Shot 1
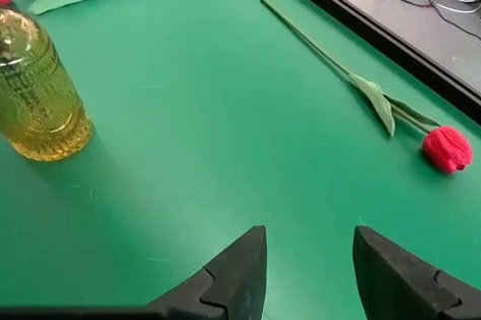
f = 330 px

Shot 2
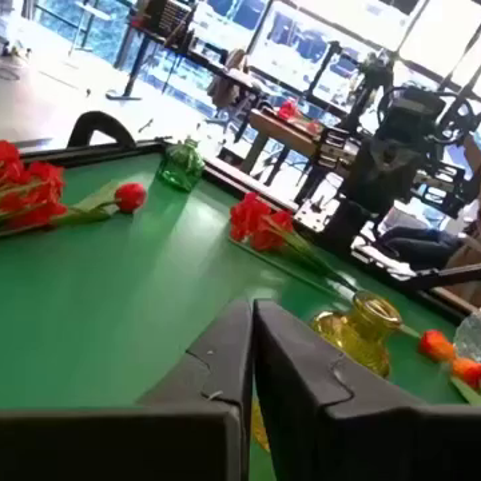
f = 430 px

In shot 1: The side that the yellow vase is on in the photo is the left.
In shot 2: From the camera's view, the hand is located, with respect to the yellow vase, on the left.
